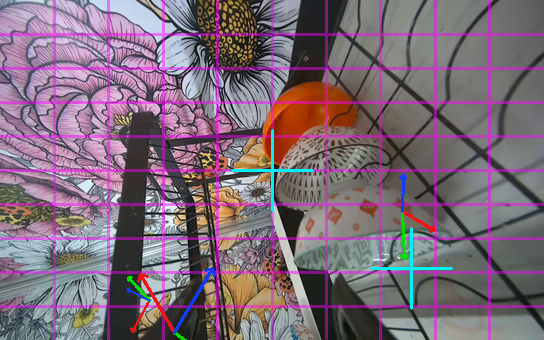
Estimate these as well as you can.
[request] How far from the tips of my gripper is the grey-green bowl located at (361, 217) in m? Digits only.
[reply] 0.075
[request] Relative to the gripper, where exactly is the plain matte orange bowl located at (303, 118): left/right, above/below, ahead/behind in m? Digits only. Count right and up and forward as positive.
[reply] [0.049, 0.046, 0.178]
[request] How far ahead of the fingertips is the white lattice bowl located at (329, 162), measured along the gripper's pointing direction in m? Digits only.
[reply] 0.157
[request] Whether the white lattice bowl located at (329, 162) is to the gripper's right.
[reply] Yes
